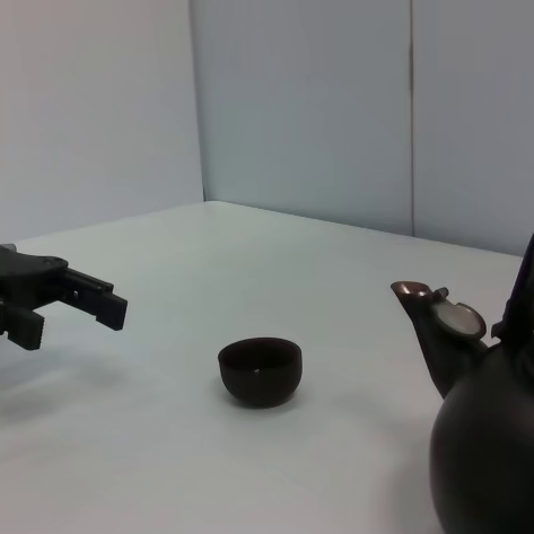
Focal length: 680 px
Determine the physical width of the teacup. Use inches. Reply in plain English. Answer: I'd put it at 1.9 in.
